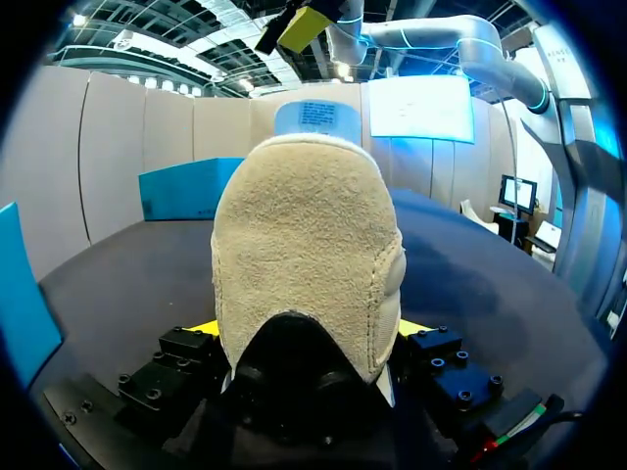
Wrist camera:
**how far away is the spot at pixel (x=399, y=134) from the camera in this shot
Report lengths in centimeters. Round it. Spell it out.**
one hundred sixty-six centimetres

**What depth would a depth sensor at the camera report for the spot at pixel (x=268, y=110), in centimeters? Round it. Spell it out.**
two hundred thirty-two centimetres

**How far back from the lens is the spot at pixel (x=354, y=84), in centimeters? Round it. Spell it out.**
one hundred eighty-eight centimetres

